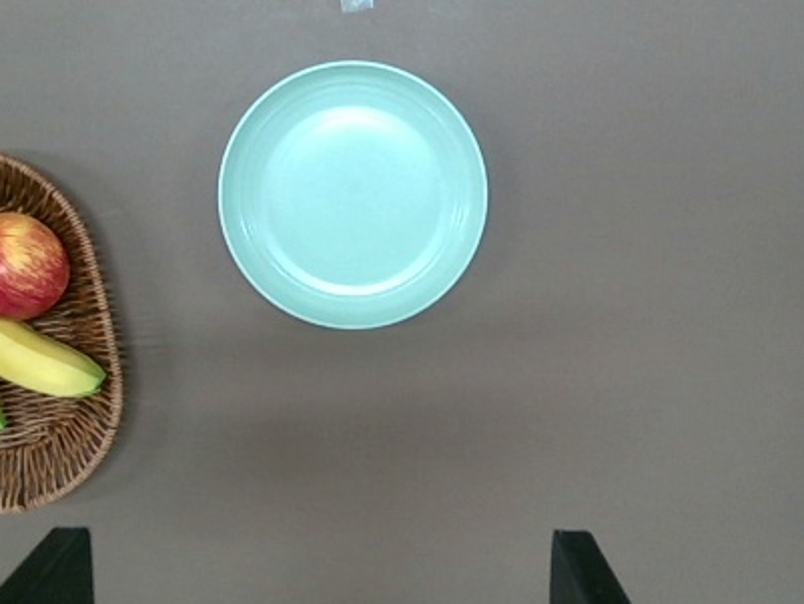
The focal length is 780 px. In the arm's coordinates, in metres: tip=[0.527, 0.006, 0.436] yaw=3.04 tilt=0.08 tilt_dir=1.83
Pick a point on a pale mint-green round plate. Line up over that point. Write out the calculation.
Pale mint-green round plate: pixel (351, 173)
Going straight down, the gripper lands at: (343, 240)
Error right in the picture ~ 0.008 m
Error up in the picture ~ 0.051 m
Picture right, in the arm's axes = (cos(yaw), sin(yaw)) = (cos(3.04), sin(3.04)) = (-0.995, 0.101)
Picture up, in the arm's axes = (-sin(yaw), cos(yaw)) = (-0.101, -0.995)
Move = error right * picture right + error up * picture up = 0.008 * (-0.995, 0.101) + 0.051 * (-0.101, -0.995) = (-0.013, -0.050) m
Target = tip + move = (0.527, 0.006) + (-0.013, -0.050) = (0.514, -0.044) m
Length of the move = sqrt((-0.013)**2 + (-0.050)**2) = 0.052 m
Lined up before moving (within 0.02 m)? 0.052 >= 0.02, so no
